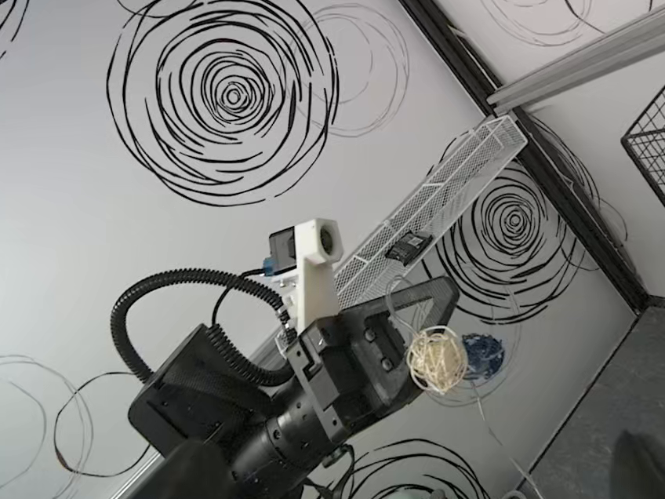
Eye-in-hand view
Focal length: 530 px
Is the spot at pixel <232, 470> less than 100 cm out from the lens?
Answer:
Yes
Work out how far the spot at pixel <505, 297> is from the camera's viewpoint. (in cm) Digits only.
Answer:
86.2
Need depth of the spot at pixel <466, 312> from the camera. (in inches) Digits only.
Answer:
33.5
